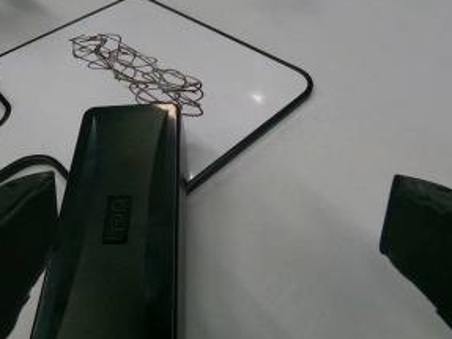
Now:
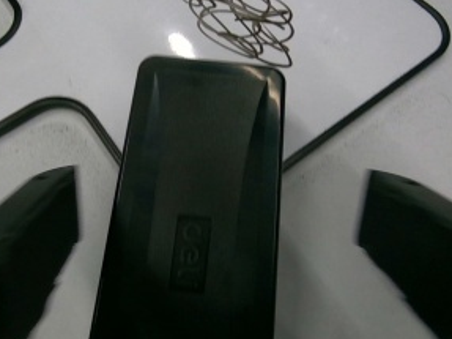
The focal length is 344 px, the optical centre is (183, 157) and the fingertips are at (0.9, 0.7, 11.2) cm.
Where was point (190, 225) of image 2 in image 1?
[117, 201]
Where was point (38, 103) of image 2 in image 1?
[19, 161]
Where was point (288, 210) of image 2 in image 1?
[208, 208]
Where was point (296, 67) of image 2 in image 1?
[206, 114]
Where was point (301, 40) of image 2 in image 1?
[209, 98]
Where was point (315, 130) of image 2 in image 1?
[222, 150]
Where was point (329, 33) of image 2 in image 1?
[229, 91]
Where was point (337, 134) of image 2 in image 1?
[241, 153]
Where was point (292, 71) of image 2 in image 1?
[203, 118]
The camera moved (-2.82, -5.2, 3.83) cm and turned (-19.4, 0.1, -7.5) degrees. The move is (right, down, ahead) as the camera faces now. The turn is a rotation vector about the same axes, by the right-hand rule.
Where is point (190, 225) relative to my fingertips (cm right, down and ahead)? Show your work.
Match in image 1: (117, 201)
Lens distortion: small
Corrected for the turn = (117, 201) rotated by (19.4, -0.1, 7.5) degrees = (118, 74)
Shift in y = 74 - 225 = -151 px
Pixels from centre = 74 - 157 = -83 px
Depth = (focal length · move down - pixels from centre · move ahead) / shift = (344 · (-5.2) - (-83) · 3.83) / (-151) = (-1788.8 - (-317.89)) / (-151) = -1470.91 / (-151) = 9.7 cm
Right of the camera = (x - centre x) · depth / focal length = (190 - 183) · 9.7 / 344 = 0.2 cm
Down from the camera = (y - centre y) · depth / focal length = (225 - 157) · 9.7 / 344 = 1.9 cm
Offset = (right, down, depth) - fingertips = (0.2, 1.9, 9.7) - (0.9, 0.7, 11.2) = (-0.7, 1.2, -1.5) cm
Would closing now pinch that exact spot? yes
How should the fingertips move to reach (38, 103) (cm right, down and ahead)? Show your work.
Match in image 1: (19, 161)
Lens distortion: small
Corrected for the turn = (19, 161) rotated by (19.4, -0.1, 7.5) degrees = (16, 17)
Shift in y = 17 - 103 = -86 px
Pixels from centre = 17 - 157 = -140 px
Depth = (focal length · move down - pixels from centre · move ahead) / shift = (344 · (-5.2) - (-140) · 3.83) / (-86) = (-1788.8 - (-536.2)) / (-86) = -1252.6 / (-86) = 14.6 cm
Right of the camera = (x - centre x) · depth / focal length = (38 - 183) · 14.6 / 344 = -6.2 cm
Down from the camera = (y - centre y) · depth / focal length = (103 - 157) · 14.6 / 344 = -2.3 cm
Offset = (right, down, depth) - fingertips = (-6.2, -2.3, 14.6) - (0.9, 0.7, 11.2) = (-7.1, -3.0, 3.4) cm
Would closing now pinch that exact spot? no
